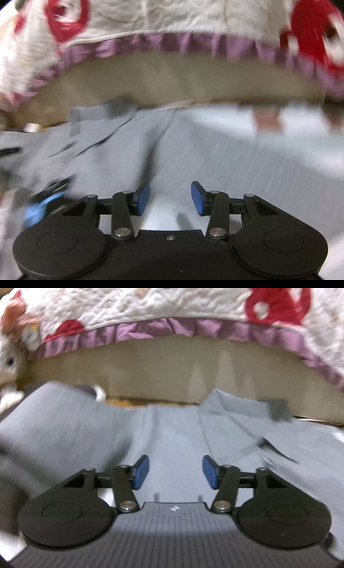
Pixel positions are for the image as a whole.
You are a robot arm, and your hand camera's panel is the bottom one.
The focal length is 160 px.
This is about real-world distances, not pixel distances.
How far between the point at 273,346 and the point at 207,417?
23.5 cm

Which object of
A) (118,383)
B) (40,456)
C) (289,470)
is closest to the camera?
(40,456)

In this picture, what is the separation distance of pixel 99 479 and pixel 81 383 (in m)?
0.444

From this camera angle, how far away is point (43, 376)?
0.417 meters

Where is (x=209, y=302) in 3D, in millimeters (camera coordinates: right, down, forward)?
(73, -244, 249)

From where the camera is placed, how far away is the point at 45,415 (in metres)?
0.167

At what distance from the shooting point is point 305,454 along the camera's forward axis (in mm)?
286

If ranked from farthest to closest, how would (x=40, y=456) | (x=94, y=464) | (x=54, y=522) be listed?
1. (x=94, y=464)
2. (x=40, y=456)
3. (x=54, y=522)

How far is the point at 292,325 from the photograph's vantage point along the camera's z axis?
0.211 meters

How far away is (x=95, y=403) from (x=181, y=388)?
215mm

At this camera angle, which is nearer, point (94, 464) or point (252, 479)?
point (252, 479)

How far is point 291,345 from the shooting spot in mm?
229

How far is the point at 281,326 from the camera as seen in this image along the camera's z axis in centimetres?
22.7

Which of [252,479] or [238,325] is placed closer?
[252,479]

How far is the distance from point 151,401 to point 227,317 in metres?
0.290

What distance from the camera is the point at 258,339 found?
27.5 centimetres

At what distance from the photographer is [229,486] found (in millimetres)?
75

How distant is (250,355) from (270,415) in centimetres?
17.8

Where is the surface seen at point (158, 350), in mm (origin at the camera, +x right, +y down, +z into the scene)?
(-35, -168, 343)

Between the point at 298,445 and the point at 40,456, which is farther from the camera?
the point at 298,445

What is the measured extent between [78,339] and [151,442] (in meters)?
0.336

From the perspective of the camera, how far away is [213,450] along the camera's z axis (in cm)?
31.1

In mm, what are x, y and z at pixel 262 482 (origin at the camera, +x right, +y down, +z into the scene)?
(50, 33, 76)
